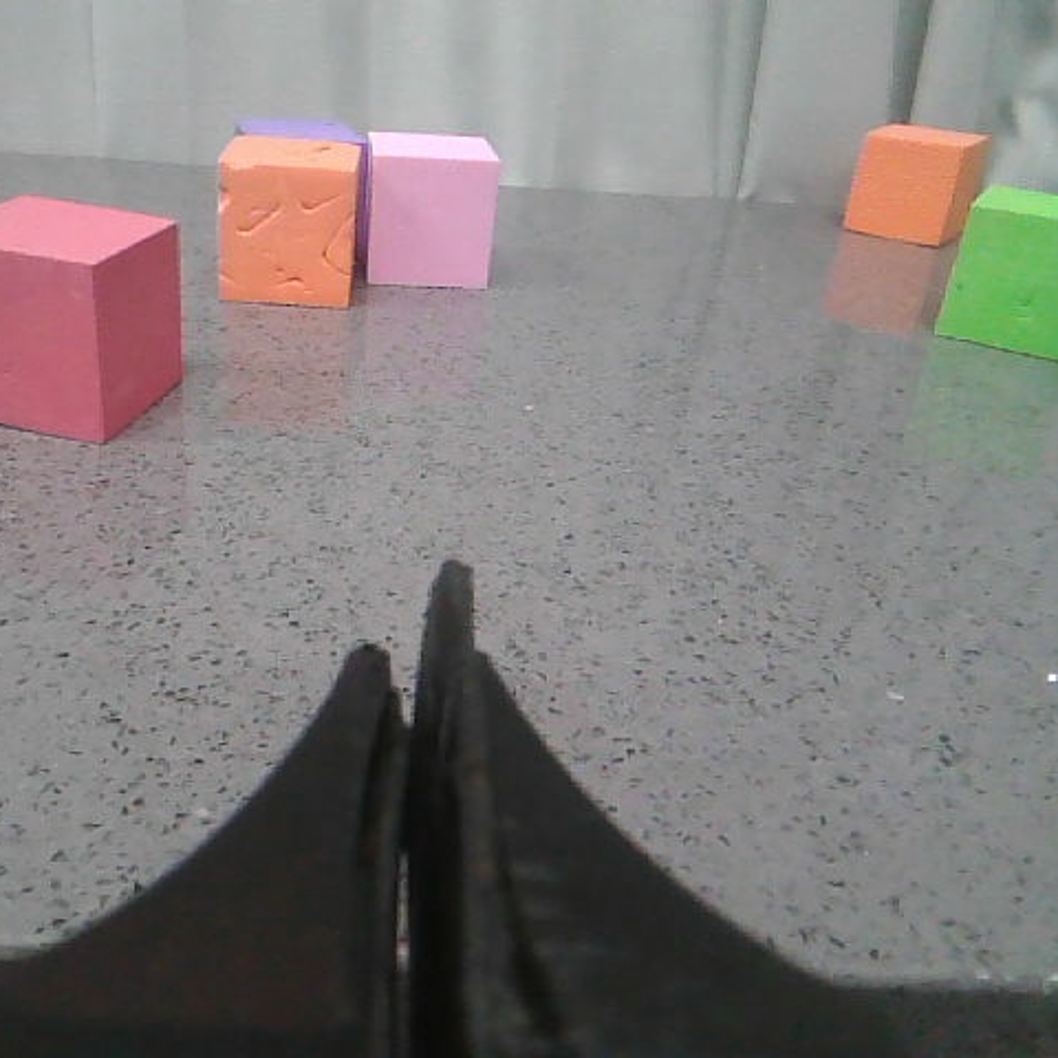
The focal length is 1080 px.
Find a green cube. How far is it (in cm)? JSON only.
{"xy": [1037, 252], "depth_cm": 47.9}
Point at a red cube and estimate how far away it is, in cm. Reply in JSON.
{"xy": [54, 296], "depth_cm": 33.4}
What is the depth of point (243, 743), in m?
0.230
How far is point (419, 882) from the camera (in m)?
0.092
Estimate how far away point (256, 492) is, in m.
0.332
